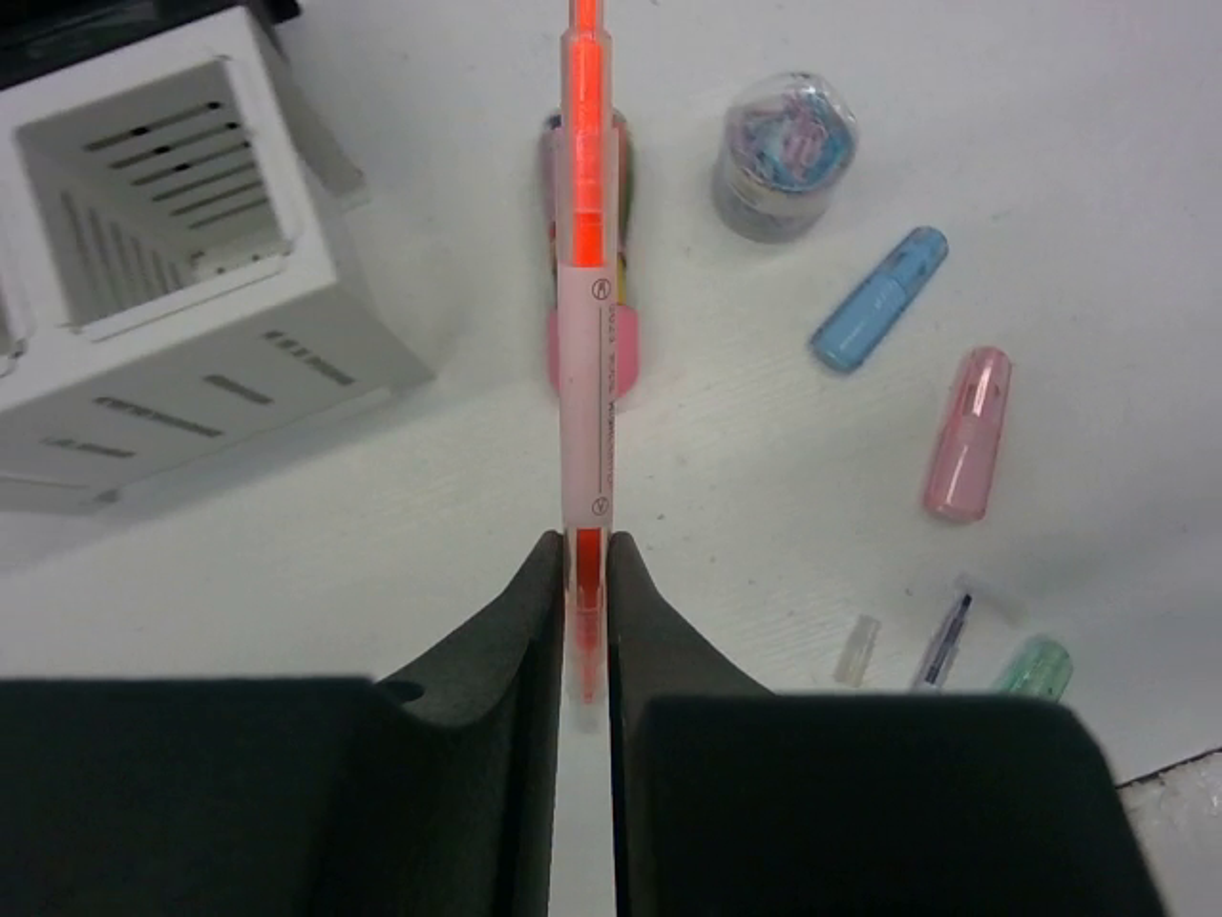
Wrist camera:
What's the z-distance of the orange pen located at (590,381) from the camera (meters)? Somewhere near 0.126 meters.
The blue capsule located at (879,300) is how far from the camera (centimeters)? The blue capsule located at (879,300) sits about 35.4 centimeters away.
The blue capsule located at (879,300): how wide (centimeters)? Somewhere near 2.5 centimeters.
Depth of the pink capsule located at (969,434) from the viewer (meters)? It's 0.348 meters away.
